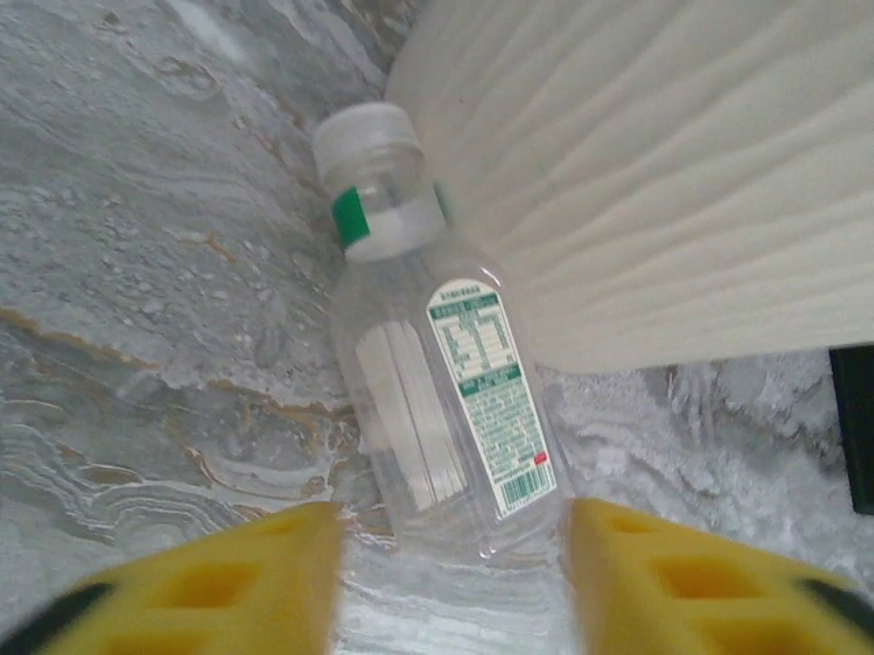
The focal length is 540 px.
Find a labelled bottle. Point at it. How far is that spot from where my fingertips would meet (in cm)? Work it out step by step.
Where the fingertips would meet: at (451, 529), depth ≈ 9.3 cm
Labelled bottle: at (439, 371), depth ≈ 16.7 cm
Forward = object depth - fingertip depth = 16.7 - 9.3 = 7.4 cm
Right of the fingertips ≈ -0.3 cm
Down from the fingertips ≈ -2.1 cm
Distance = √(forward² + right² + down²) = √(7.4² + (-0.3)² + (-2.1)²) = 7.7 cm
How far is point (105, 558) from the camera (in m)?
0.159
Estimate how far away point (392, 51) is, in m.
0.264
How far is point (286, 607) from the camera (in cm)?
6.2
